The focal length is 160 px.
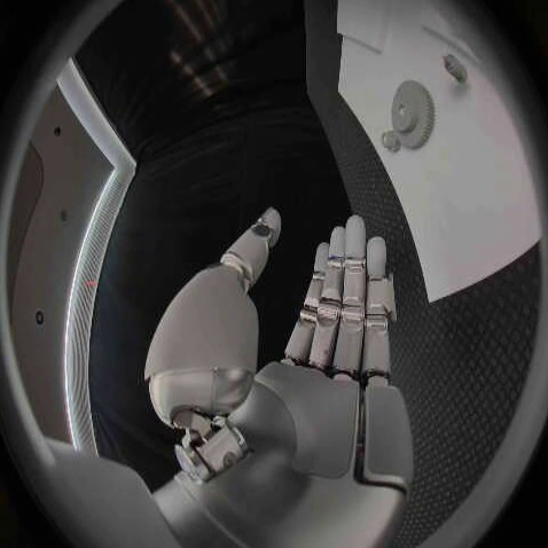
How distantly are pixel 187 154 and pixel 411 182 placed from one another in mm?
1268

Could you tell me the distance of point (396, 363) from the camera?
178mm

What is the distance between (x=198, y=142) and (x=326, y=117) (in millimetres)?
984

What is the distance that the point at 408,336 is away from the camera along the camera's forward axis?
0.154 metres

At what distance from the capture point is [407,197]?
13.7cm

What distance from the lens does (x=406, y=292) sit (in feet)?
0.528

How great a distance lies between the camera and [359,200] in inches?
10.70

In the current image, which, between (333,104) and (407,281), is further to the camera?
(333,104)

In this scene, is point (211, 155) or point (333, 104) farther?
point (211, 155)

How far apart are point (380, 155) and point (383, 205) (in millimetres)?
61

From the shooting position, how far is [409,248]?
0.148m

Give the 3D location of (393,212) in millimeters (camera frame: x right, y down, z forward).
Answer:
(163, -67, 171)

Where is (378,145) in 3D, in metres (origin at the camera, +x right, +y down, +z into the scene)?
(0.152, -0.151, 0.169)

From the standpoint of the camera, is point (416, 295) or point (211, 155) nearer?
point (416, 295)

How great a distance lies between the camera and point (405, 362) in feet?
0.516

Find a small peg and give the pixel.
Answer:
(455, 68)

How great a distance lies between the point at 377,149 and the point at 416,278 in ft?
0.514

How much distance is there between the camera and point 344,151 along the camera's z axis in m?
0.299
